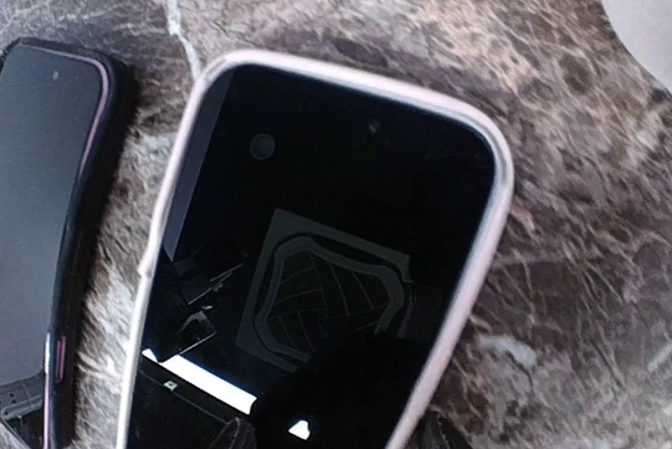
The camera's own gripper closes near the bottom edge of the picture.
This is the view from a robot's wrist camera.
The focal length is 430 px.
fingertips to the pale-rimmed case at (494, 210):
3.1 cm right, then 5.4 cm up, then 1.3 cm forward
